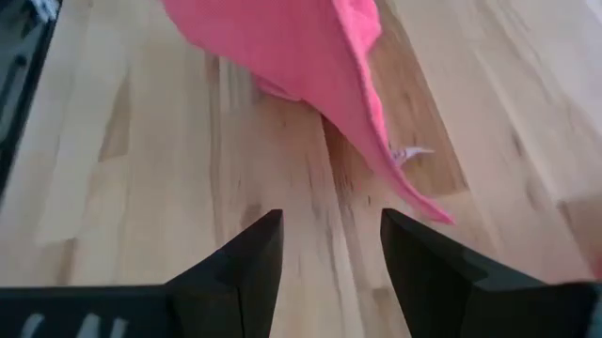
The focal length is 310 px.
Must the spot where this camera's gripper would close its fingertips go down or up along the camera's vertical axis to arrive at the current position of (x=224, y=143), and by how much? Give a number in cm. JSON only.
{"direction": "up", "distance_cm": 4.1}

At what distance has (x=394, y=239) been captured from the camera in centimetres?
9.1

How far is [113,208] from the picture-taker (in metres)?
0.254

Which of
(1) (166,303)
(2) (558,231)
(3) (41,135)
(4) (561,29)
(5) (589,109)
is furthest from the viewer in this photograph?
(3) (41,135)

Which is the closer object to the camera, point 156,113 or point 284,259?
point 284,259

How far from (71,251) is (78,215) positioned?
0.030 metres

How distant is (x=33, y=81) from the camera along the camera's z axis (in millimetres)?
349

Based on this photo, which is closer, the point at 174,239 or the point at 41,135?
the point at 174,239

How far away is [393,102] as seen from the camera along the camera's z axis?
239 millimetres

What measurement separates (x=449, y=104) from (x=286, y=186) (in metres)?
0.137

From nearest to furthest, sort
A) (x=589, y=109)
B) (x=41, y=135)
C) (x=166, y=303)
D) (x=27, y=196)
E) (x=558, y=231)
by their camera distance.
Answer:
(x=166, y=303) < (x=558, y=231) < (x=589, y=109) < (x=27, y=196) < (x=41, y=135)

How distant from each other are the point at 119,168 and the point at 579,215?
1.131 feet

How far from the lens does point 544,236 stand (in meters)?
0.181

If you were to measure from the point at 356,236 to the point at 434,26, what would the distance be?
0.633ft

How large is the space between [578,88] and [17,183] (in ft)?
1.579

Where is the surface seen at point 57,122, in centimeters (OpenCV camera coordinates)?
(-25.9, -4.9, 31.2)

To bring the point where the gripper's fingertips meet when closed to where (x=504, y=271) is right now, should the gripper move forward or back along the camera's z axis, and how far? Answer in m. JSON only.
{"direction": "back", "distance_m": 0.048}

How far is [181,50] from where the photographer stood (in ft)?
1.037

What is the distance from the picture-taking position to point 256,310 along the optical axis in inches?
2.72

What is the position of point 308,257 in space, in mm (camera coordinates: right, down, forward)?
(1, 59, 205)

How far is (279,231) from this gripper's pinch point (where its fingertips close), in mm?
26

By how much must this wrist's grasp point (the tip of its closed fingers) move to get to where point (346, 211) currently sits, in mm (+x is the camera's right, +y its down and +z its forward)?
(17, 10, 103)

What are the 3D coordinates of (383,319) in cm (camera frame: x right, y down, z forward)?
(4.6, 9.0, 18.1)

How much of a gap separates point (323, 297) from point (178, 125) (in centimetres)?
19.5

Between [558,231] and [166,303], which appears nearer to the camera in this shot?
[166,303]

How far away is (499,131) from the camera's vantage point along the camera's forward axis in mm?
212

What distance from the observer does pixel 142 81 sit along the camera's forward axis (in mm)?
309
